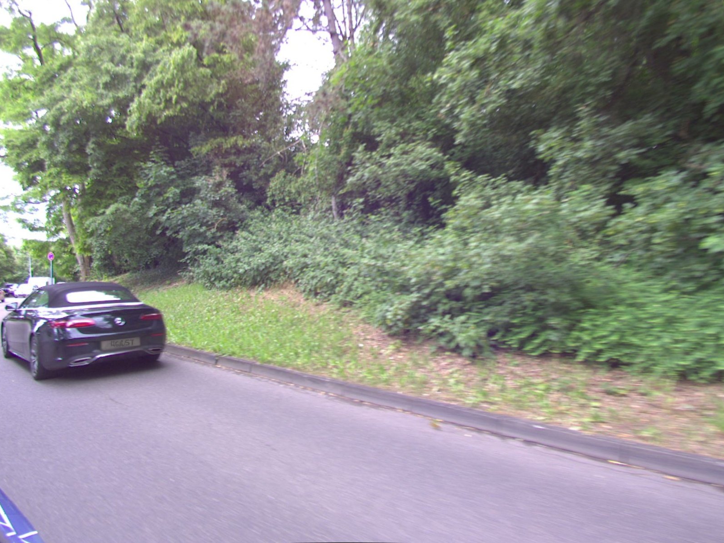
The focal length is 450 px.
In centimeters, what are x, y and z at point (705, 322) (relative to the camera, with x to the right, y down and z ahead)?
(336, 48, 452)

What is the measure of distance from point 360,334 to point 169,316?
292cm

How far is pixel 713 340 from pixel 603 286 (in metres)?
1.30

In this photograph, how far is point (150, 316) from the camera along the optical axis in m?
6.34

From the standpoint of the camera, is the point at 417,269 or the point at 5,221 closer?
the point at 417,269

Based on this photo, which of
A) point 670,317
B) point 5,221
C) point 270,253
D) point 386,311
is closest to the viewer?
point 670,317

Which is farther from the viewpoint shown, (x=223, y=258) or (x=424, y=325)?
(x=223, y=258)

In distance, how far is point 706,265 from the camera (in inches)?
191

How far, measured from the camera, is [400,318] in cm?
631

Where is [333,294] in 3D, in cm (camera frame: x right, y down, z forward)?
(-59, 45, 929)

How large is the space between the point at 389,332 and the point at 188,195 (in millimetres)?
12411

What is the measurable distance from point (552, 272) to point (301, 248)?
682cm

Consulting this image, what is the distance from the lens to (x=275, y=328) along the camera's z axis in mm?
8217

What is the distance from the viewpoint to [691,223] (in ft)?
16.1

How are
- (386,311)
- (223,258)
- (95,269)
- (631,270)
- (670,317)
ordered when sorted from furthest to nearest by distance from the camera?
(95,269), (223,258), (386,311), (631,270), (670,317)

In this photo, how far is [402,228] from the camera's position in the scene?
995cm

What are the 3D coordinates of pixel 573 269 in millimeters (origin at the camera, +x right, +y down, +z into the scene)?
(2620, -21, 5684)

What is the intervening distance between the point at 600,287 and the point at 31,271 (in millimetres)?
88807

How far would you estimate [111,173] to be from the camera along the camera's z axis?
17.5 meters

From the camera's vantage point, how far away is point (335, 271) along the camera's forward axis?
9.56m

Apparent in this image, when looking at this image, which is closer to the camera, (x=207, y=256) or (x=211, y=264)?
(x=211, y=264)

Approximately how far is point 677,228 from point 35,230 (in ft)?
124

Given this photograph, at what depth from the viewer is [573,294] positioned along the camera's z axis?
523 cm
